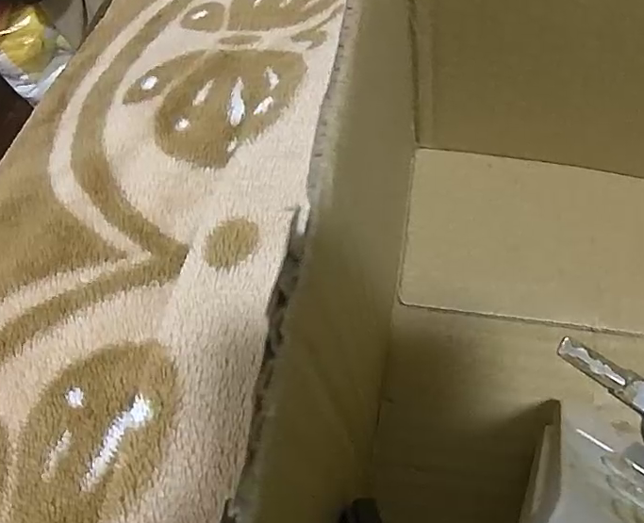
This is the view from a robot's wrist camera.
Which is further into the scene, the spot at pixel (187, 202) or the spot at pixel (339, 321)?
The spot at pixel (187, 202)
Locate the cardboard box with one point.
(308, 357)
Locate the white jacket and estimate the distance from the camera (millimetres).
I can't see the white jacket here.
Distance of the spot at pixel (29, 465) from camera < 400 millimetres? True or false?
True
